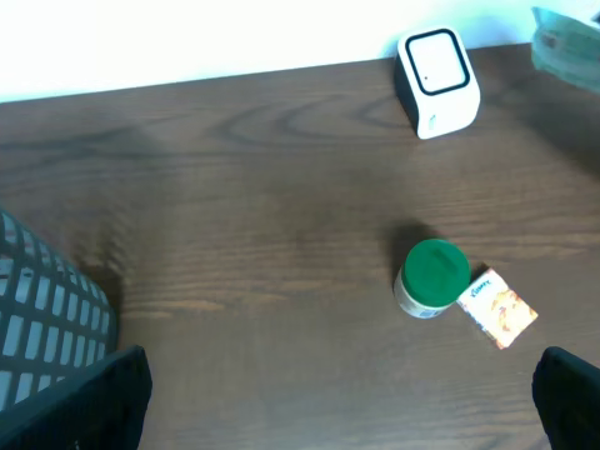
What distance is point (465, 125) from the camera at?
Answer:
21.6 inches.
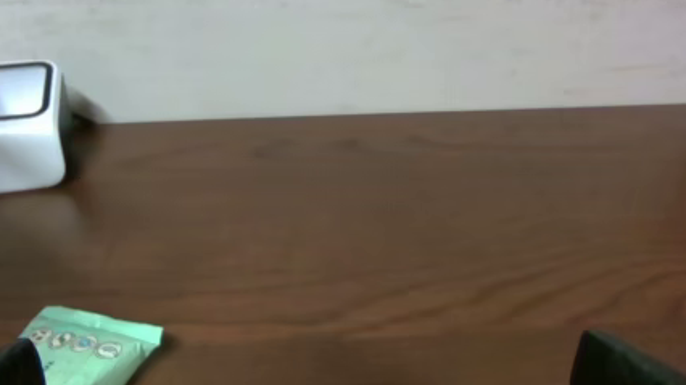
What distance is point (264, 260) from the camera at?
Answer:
14.9 inches.
